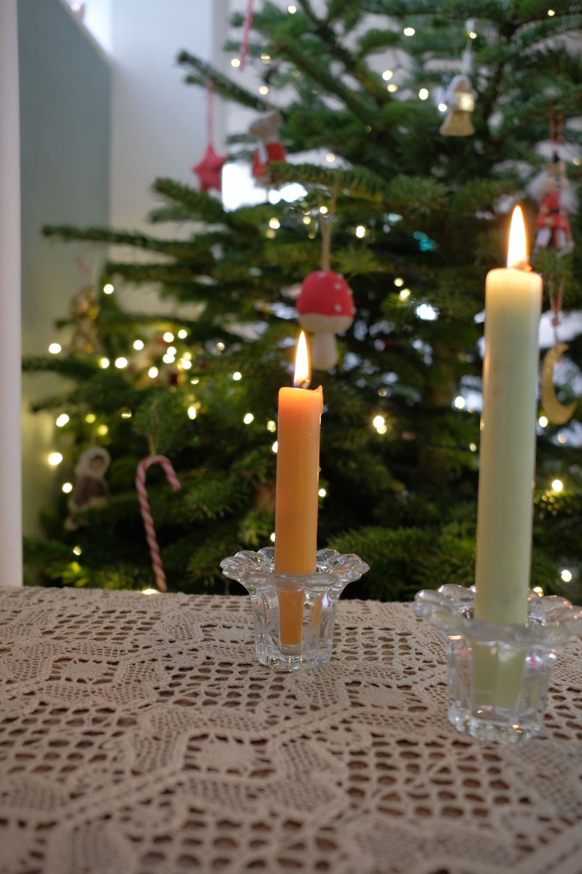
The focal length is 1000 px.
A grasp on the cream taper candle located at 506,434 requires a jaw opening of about 2.2 cm.
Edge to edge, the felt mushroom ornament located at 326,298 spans 4.9 cm.
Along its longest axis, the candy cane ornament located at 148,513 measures 11.0 cm.
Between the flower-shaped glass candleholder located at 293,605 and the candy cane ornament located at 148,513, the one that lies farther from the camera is the candy cane ornament.
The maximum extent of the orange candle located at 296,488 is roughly 14.8 cm.
